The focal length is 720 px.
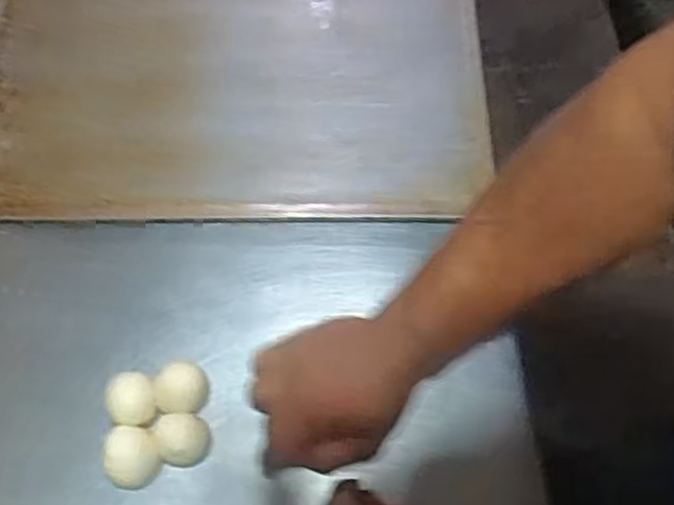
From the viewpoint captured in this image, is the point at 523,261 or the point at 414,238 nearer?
the point at 523,261

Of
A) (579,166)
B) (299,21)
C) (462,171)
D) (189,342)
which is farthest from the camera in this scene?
(299,21)

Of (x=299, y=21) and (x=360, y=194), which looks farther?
(x=299, y=21)

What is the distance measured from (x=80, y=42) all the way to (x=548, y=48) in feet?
4.166

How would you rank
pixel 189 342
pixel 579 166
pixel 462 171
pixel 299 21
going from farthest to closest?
1. pixel 299 21
2. pixel 462 171
3. pixel 189 342
4. pixel 579 166

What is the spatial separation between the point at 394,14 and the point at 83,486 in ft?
1.613

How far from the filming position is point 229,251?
576 mm

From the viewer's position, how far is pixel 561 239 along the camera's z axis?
430 mm

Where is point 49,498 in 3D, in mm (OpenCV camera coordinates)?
(-204, 175, 495)

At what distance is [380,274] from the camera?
1.907 ft

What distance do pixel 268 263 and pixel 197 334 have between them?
79 mm

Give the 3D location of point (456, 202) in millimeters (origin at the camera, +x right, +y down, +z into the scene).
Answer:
(95, -39, 590)

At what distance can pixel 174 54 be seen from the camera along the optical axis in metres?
0.662

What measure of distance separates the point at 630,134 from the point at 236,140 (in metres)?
0.339

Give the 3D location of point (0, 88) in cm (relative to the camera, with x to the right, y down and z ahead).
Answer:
(-30.2, -14.7, 64.0)

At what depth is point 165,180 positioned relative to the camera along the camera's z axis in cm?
59.8

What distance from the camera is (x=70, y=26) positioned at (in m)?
0.672

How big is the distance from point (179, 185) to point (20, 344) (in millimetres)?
178

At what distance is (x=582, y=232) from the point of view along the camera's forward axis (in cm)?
42.3

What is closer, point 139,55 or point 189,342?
point 189,342

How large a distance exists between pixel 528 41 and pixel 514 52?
4.2 centimetres

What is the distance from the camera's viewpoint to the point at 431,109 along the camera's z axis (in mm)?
645

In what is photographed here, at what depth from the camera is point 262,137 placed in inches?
24.76
